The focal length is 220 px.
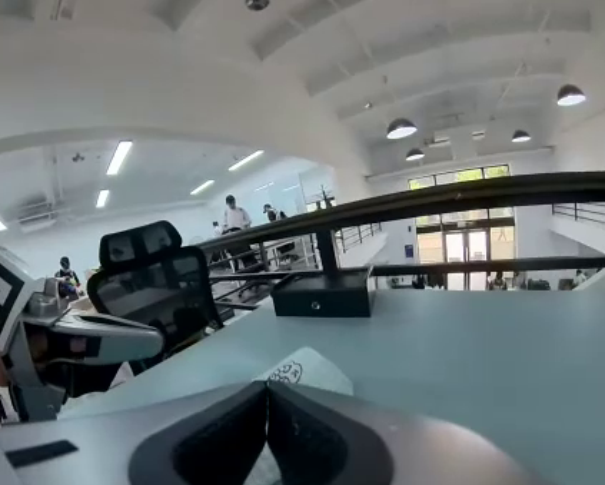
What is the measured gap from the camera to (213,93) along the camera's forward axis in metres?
2.34

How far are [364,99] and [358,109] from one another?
28.6 centimetres

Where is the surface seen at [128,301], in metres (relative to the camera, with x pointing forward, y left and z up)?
(0.674, 0.693, -0.219)

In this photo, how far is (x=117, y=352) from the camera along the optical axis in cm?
13.1

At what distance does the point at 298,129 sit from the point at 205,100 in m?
1.96

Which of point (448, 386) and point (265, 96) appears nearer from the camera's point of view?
point (448, 386)

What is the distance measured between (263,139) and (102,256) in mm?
2854

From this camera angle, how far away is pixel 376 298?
0.56 meters

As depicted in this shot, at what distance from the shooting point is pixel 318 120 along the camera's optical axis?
4.52 m

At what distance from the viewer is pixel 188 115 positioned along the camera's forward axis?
6.579 ft

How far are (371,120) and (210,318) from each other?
5.98 m

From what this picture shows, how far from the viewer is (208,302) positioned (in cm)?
89.5

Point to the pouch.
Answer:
(299, 369)

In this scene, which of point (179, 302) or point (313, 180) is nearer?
point (179, 302)

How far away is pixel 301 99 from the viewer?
4.07 m

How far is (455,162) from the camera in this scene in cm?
545.3

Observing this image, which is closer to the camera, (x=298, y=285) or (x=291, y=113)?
(x=298, y=285)

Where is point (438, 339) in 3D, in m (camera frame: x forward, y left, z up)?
(0.331, -0.242, -0.159)
